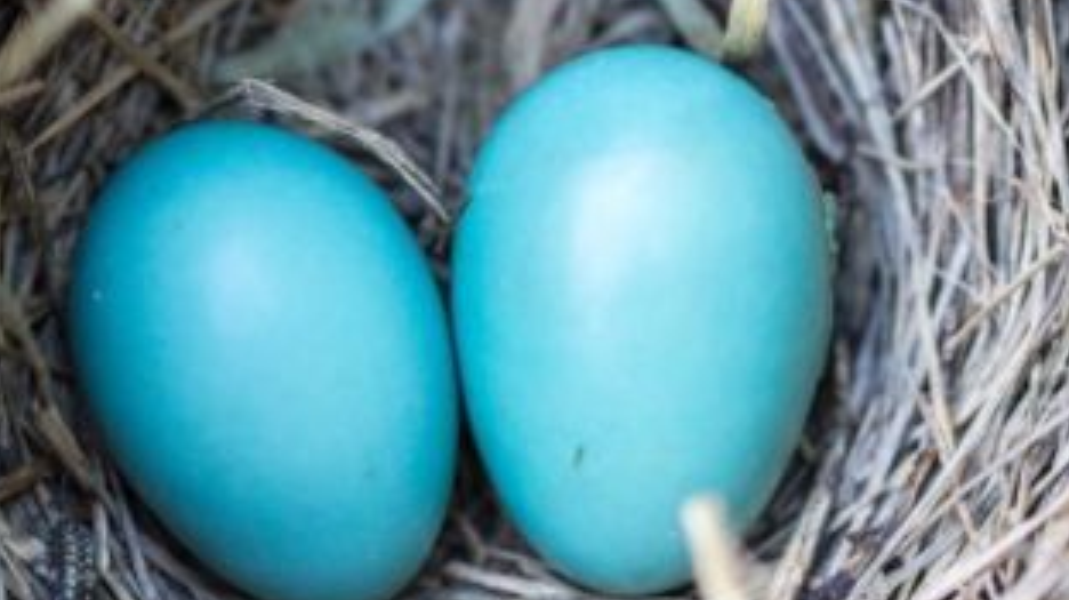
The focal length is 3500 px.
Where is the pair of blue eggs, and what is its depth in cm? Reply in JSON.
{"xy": [549, 334], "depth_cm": 18.1}
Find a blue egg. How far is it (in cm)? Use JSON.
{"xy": [639, 310], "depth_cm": 17.8}
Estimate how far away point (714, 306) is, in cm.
17.8
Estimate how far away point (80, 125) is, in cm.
19.4
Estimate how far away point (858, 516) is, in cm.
19.1
